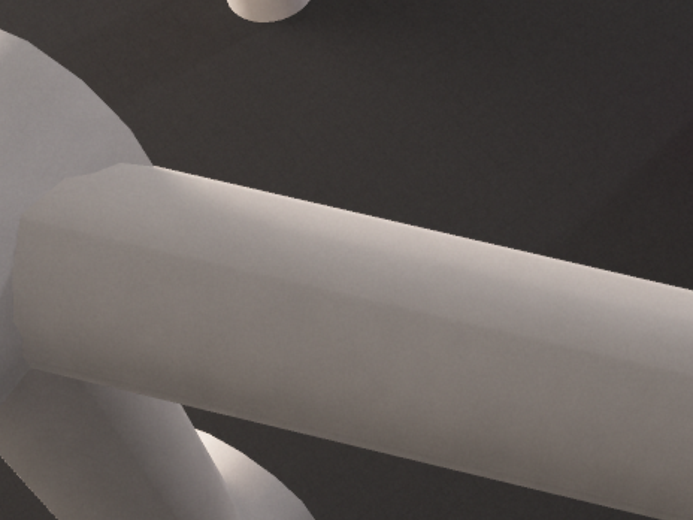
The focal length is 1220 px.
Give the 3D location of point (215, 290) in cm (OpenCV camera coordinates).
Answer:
(-3.9, 0.9, 36.6)

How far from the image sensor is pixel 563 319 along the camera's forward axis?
1.223 ft

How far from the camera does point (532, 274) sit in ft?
1.26

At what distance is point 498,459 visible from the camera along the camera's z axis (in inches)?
14.98

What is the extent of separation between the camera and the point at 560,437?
37.1 cm

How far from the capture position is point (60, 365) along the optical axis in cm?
38.2

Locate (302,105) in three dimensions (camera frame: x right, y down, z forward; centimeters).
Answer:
(-3.4, -12.1, 95.2)

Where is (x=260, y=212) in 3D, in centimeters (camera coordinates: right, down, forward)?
(-2.7, -1.5, 38.1)

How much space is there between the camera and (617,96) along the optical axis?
92.3cm

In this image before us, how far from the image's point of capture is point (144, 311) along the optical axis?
14.41 inches

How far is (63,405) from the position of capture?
0.44 metres

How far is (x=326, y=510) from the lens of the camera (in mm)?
778
